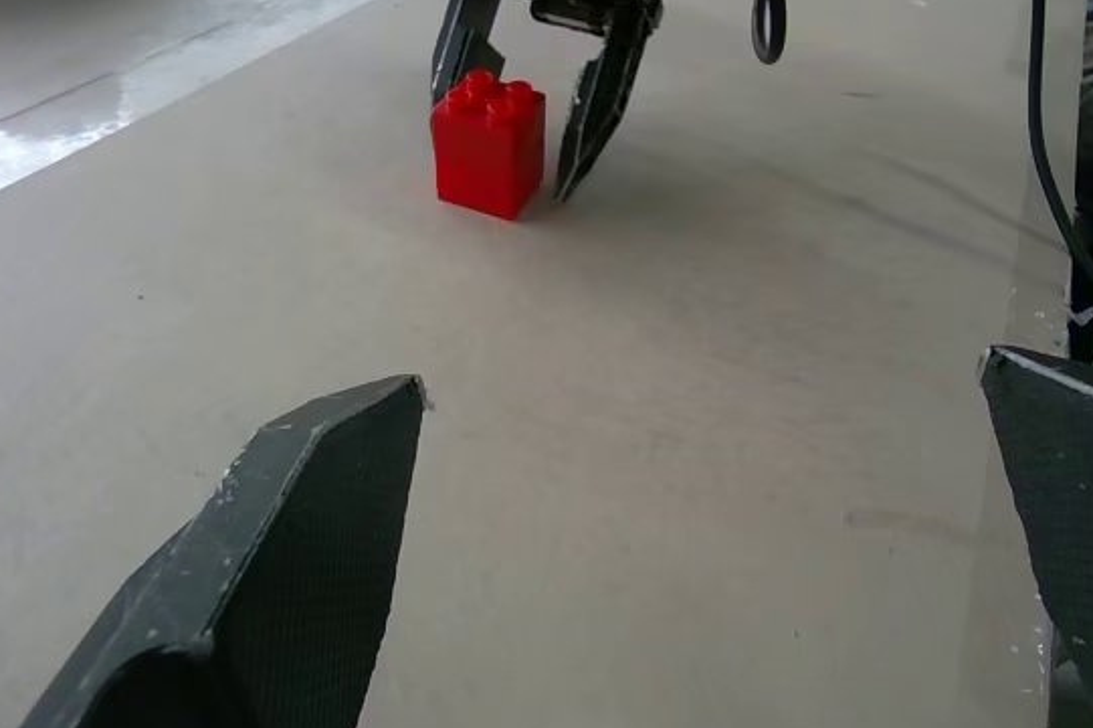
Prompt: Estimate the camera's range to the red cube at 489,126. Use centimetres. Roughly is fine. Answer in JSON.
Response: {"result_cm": 27}

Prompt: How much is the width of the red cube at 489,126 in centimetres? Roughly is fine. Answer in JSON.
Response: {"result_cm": 4}

